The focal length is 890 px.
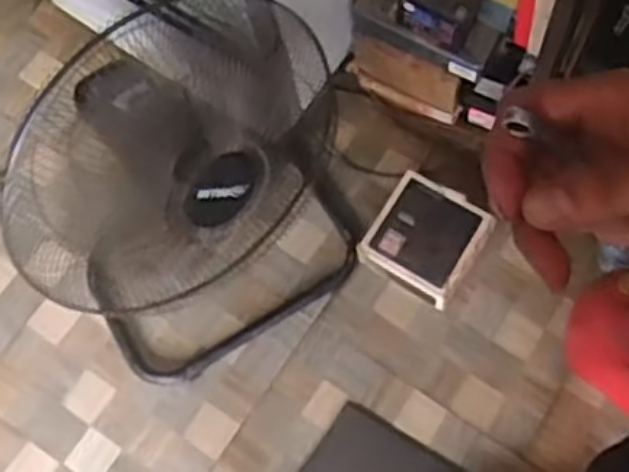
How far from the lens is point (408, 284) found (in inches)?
59.39

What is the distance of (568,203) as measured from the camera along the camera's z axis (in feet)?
1.09

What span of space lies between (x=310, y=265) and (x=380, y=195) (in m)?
0.18

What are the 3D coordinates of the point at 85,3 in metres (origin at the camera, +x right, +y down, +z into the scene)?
(-0.398, -0.410, 1.574)

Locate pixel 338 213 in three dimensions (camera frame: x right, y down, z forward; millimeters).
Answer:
(46, -42, 1572)

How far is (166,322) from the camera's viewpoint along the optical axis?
5.023ft

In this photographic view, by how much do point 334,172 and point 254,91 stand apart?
0.23 m

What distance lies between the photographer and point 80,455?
59.40 inches

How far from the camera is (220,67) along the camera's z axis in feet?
4.58

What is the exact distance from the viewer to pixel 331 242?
1.56 meters

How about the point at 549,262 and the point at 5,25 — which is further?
the point at 5,25

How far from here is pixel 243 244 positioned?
1.54 meters

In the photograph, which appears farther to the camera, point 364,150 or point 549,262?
point 364,150

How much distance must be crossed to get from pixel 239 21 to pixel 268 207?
1.281 ft

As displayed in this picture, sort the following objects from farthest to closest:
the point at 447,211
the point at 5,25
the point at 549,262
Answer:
the point at 5,25 → the point at 447,211 → the point at 549,262

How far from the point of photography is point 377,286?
1531mm

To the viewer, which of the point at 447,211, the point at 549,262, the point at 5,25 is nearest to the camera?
the point at 549,262

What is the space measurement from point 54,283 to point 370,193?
21.64 inches

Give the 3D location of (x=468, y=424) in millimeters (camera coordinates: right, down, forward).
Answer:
(254, 304, 1467)

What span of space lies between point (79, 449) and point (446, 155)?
0.78 meters

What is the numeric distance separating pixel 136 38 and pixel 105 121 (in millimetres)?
206

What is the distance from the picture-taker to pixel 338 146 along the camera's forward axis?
5.208 feet
